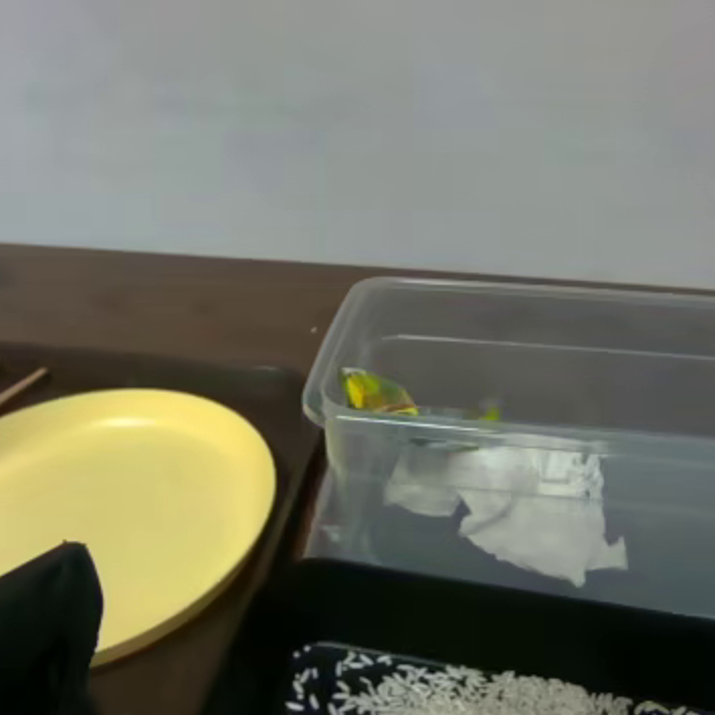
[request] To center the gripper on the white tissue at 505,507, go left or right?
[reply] right
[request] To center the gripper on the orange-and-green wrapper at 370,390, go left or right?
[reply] left
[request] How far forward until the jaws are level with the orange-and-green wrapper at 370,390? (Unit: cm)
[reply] 17.7cm
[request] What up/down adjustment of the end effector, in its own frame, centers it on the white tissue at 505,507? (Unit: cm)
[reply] down 9.8cm
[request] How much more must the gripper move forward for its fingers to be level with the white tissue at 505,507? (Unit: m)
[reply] 0.151m
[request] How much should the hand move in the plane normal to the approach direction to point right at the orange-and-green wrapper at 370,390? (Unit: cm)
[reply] left 1.7cm; down 5.6cm
